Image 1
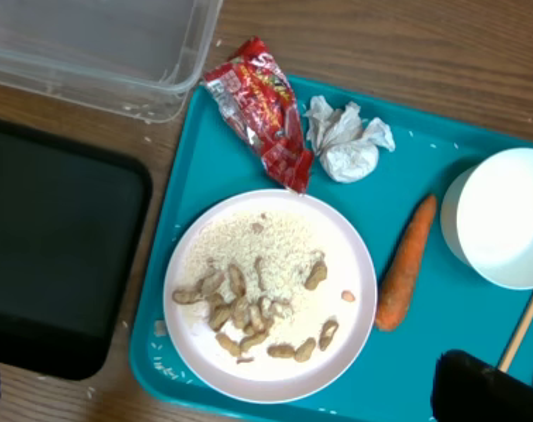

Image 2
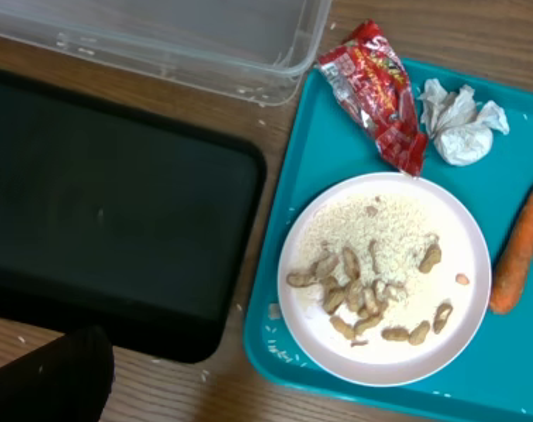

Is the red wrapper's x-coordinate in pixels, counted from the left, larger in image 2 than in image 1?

yes

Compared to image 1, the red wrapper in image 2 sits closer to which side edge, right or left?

right

